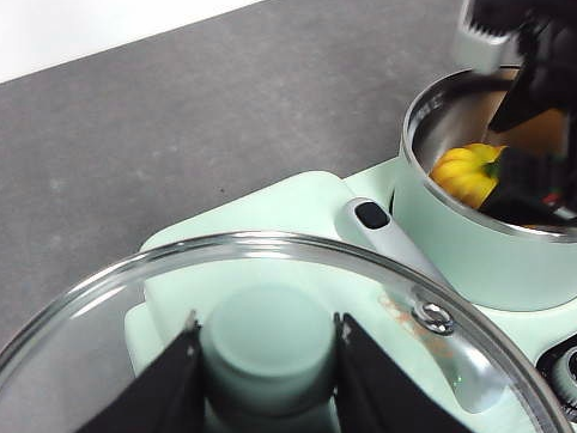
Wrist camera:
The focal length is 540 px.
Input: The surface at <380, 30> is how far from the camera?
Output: 68.6 centimeters
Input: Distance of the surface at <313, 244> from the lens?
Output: 18.6 centimeters
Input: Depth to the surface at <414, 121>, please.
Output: 37.9 centimeters
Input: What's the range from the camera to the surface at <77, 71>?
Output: 64.6 centimeters
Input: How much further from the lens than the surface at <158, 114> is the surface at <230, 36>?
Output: 9.0 centimeters
